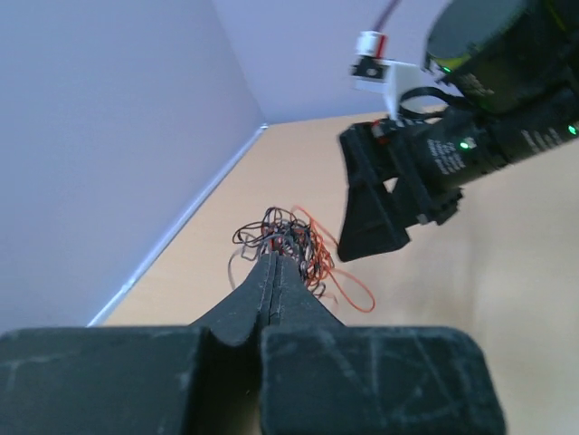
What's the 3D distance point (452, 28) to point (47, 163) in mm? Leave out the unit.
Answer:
576
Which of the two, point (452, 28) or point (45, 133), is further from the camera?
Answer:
point (45, 133)
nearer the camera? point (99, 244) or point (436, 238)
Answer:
point (436, 238)
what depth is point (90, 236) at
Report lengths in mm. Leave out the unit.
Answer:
600
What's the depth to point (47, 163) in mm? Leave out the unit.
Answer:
537
